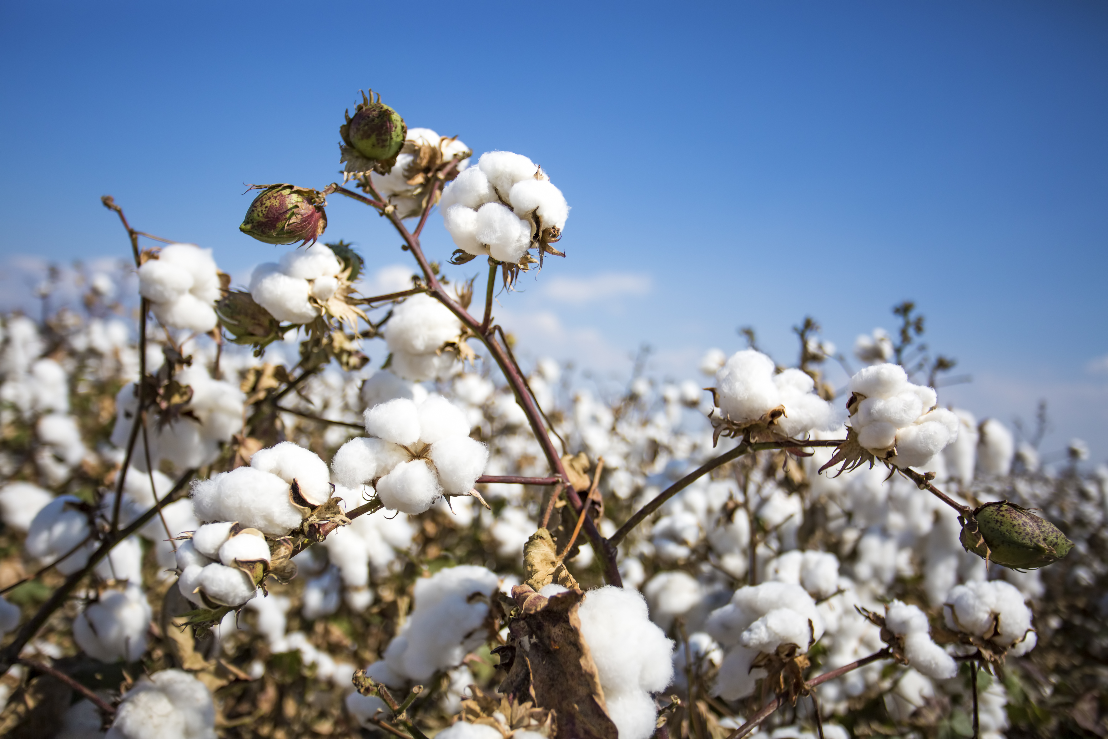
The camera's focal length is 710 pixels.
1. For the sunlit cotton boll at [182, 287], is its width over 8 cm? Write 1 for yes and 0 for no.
0
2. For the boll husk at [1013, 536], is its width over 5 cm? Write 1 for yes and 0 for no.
0
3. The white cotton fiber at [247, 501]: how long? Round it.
It's about 4 cm long.
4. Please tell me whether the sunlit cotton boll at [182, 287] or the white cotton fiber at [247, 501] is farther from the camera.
Farther: the sunlit cotton boll
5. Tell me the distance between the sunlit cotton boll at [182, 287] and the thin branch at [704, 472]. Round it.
Roughly 34 cm in a straight line.
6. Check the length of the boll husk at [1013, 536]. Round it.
I'd say 5 cm.
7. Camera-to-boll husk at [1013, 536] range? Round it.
About 30 cm.
